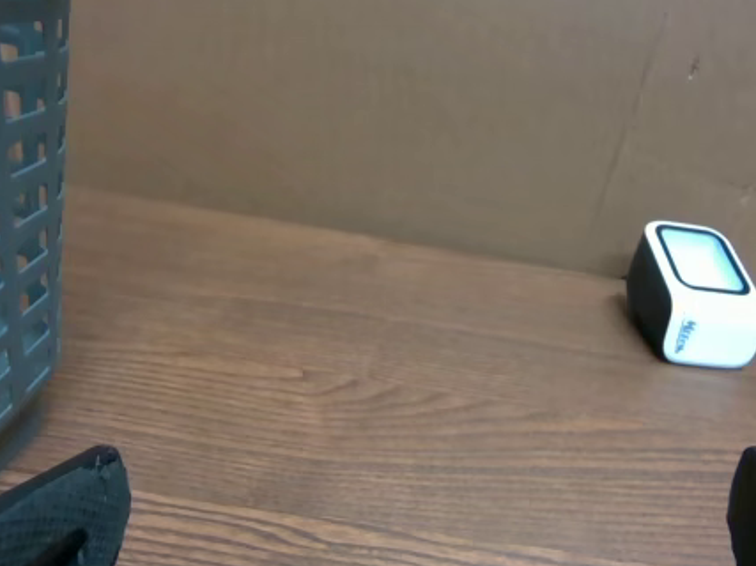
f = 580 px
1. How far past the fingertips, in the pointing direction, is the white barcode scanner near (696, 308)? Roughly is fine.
35 cm.
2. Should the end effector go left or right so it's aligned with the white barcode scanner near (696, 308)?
Right.
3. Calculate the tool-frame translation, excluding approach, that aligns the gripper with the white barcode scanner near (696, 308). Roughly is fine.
23 cm to the right and 16 cm down.
